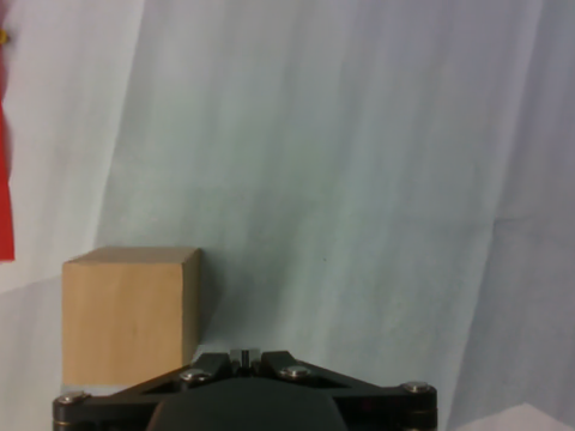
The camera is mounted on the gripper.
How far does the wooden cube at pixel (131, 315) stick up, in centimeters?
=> 5.8
